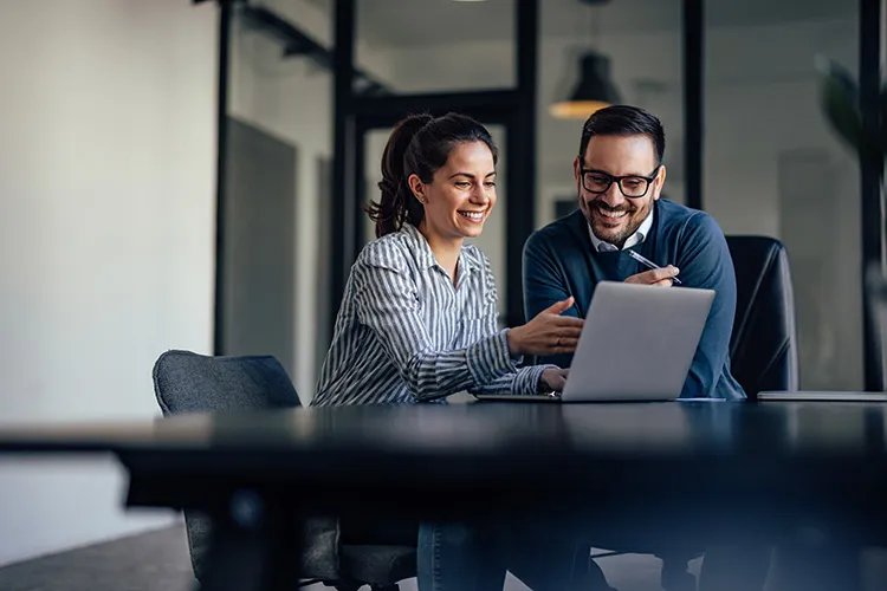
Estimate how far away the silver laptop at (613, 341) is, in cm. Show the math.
Opposite edges: (477, 398), (714, 292)
Physical size: about 39.8 cm
Size in the image = sqrt((714 - 477)^2 + (398 - 292)^2) = 260 px
Focal length: about 1070 px
Distance = focal length * physical size / size in the image = 1070 * 39.8 / 260 = 163.8 cm
